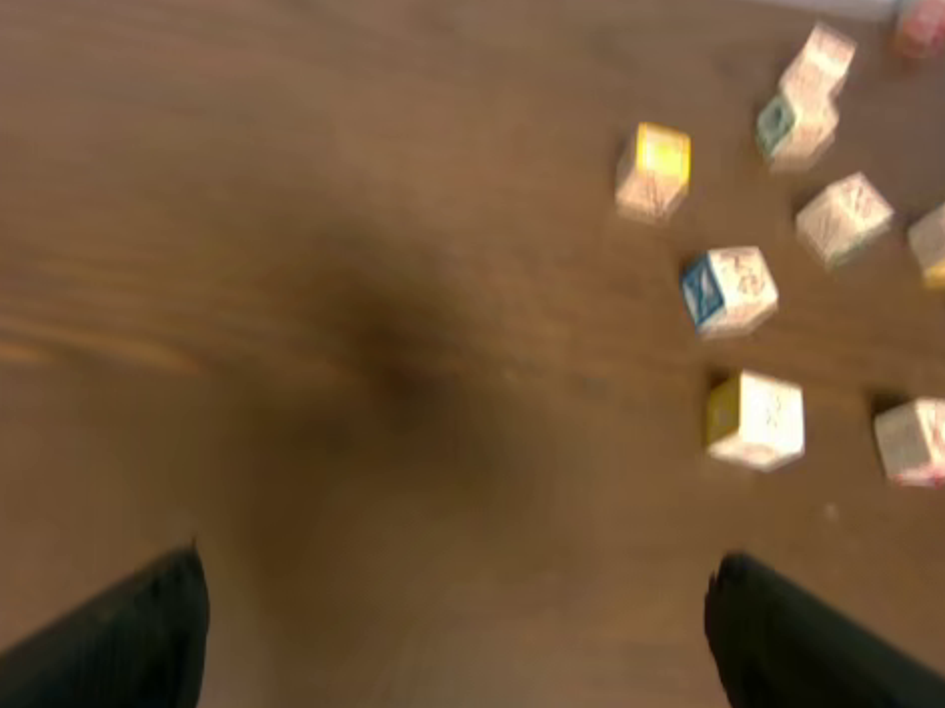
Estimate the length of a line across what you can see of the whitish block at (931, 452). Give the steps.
Physical size ≈ 4.0 cm
Edge pixels: (917, 401), (940, 482)
Size in the image = √((940 - 917)² + (482 - 401)²) = 84 px
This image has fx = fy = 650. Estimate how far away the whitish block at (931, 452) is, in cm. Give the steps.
Distance = focal length · physical size / size in the image = 650 · 4.0 / 84 = 31.0 cm
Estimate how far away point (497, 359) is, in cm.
30.6
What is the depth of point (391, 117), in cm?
35.6
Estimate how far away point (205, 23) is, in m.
0.36
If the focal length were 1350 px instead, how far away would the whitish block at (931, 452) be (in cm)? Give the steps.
Distance = focal length · physical size / size in the image = 1350 · 4.0 / 84 = 64.3 cm
